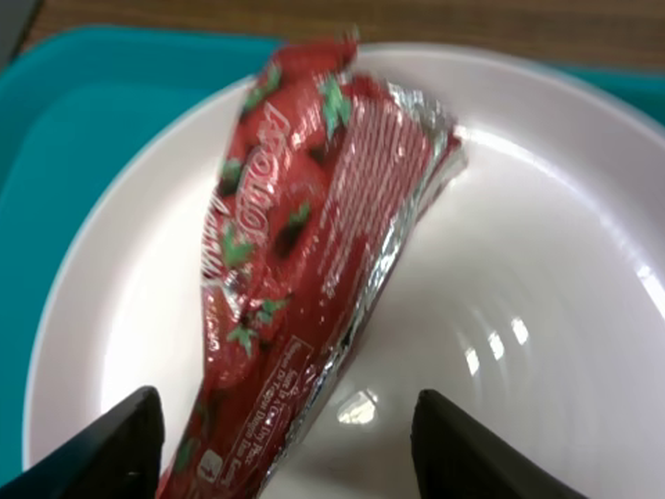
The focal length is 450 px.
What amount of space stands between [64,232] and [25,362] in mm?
48

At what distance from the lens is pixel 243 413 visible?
10.5cm

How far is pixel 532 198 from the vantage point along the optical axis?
122 mm

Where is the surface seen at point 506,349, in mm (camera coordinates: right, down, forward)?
(43, 25, 116)

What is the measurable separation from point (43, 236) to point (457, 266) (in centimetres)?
14.6

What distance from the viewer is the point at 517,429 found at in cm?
11.3

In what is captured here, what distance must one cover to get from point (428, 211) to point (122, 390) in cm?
10.5

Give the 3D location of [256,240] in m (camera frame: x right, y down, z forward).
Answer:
(-0.019, -0.002, 0.114)

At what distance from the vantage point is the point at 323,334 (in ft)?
0.362

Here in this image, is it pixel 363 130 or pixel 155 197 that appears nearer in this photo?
pixel 363 130

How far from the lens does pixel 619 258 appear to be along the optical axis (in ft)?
0.380

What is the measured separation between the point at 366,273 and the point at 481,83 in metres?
0.058

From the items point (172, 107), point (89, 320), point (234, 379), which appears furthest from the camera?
point (172, 107)

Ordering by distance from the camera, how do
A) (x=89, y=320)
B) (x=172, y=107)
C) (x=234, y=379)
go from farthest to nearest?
(x=172, y=107) > (x=89, y=320) > (x=234, y=379)

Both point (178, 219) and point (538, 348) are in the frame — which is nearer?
point (538, 348)

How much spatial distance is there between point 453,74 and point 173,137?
0.082 metres

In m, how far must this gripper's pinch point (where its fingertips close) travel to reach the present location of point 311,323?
0.023

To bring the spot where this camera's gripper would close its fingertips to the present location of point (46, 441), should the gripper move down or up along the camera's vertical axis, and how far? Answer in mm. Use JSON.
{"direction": "down", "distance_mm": 20}

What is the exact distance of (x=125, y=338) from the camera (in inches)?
5.22

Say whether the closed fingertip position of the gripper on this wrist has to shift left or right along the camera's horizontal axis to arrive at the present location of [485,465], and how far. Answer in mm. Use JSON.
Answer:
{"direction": "right", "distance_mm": 31}

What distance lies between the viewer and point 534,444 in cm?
11.1

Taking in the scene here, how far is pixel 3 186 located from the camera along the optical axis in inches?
6.57

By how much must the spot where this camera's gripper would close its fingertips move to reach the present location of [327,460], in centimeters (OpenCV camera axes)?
(0.9, 2.2, 2.5)

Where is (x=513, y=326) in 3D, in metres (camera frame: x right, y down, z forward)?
(0.045, 0.019, 0.117)

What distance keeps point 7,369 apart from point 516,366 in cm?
16.4

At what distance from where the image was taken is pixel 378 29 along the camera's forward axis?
0.523ft
